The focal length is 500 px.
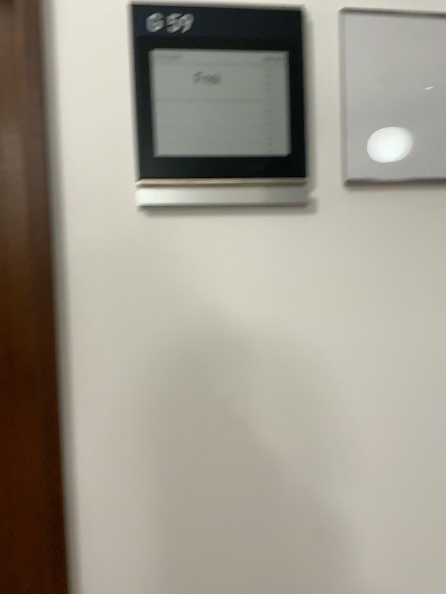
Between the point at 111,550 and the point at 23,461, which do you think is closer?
the point at 111,550

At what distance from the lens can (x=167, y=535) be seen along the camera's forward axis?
626mm

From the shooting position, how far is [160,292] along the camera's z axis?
2.00 ft

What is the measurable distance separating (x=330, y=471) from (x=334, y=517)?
0.21ft

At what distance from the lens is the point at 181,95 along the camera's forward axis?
59 cm

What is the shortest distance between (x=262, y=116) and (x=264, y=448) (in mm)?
416

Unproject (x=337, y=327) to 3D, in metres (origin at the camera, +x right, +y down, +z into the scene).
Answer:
(0.15, 0.05, 0.64)

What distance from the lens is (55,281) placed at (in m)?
0.58

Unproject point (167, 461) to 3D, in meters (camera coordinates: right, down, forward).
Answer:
(-0.07, 0.21, 0.62)

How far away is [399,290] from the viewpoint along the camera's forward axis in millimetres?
652

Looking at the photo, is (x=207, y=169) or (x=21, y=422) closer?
(x=207, y=169)

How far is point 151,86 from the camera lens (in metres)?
0.59

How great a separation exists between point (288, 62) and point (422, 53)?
182mm

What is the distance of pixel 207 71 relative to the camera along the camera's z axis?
23.3 inches

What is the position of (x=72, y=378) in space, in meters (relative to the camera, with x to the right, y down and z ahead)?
(-0.18, 0.11, 0.60)

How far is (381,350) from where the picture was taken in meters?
0.65

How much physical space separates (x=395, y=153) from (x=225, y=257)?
256 millimetres

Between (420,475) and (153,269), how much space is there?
17.9 inches

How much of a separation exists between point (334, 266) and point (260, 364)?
157 mm

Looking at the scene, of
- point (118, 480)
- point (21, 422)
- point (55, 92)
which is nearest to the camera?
point (55, 92)

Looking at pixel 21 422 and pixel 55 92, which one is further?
pixel 21 422

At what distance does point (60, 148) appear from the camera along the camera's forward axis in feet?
1.91

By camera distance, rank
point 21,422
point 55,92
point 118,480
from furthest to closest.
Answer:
point 21,422, point 118,480, point 55,92
